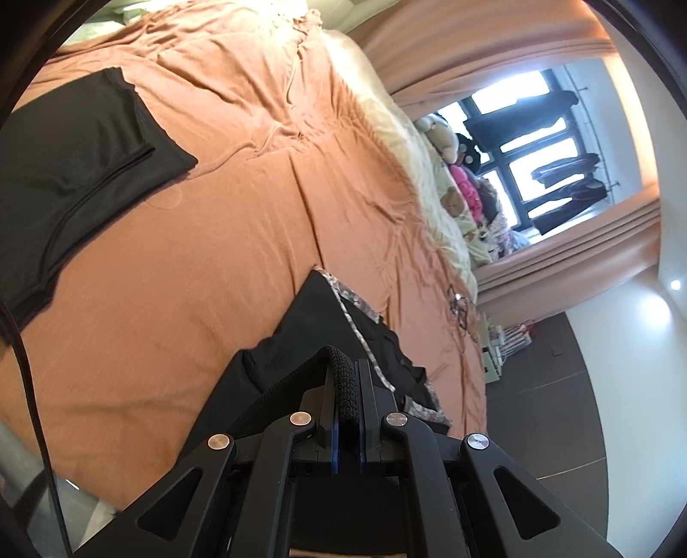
Input: Which has the larger distance to the camera, the surface at (160,474) or the surface at (385,227)?
Output: surface at (385,227)
Input: Which has the larger distance to the camera, the surface at (505,119) or the surface at (177,173)?
Output: surface at (505,119)
Input: Which has the larger distance to the camera, the surface at (537,380) or the surface at (144,191)?
Output: surface at (537,380)
Input: Q: distance between the surface at (537,380) and the surface at (177,173) in inches? Leave out the unit.
Output: 84.3
Input: Please report the distance between the lens and the surface at (412,262). Measure in inches. Leave out the unit.
Output: 31.2
Input: Find the real distance, not the image one, between the surface at (144,191) and the surface at (160,474). Measure in inches. Leave out the unit.
Output: 10.1
